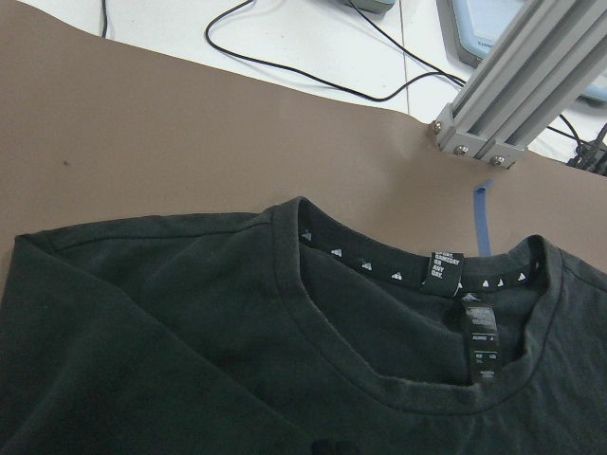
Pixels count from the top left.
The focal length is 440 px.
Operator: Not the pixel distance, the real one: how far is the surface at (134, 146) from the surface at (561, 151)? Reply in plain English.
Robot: In the real scene, the surface at (134, 146) and the surface at (561, 151) are separated by 54.1 cm, point to point.
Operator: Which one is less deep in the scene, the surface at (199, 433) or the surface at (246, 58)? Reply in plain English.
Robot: The surface at (199, 433) and the surface at (246, 58) differ in depth, and the closer of them is the surface at (199, 433).
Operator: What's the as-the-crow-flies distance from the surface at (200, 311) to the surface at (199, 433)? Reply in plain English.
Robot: Measured in 3D, the distance from the surface at (200, 311) to the surface at (199, 433) is 5.8 cm.
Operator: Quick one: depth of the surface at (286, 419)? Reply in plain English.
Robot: The surface at (286, 419) lies at roughly 21.3 cm from the camera.
